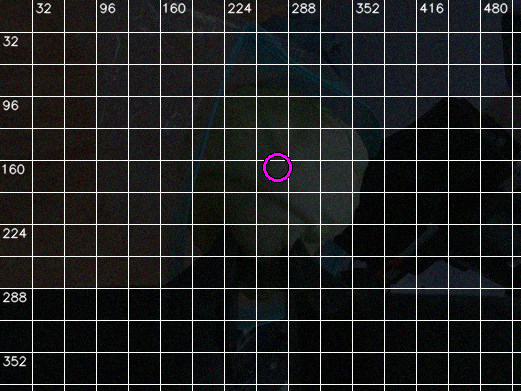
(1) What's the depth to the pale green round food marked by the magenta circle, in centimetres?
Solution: 12.1 cm.
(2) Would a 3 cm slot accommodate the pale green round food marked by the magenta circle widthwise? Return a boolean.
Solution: False
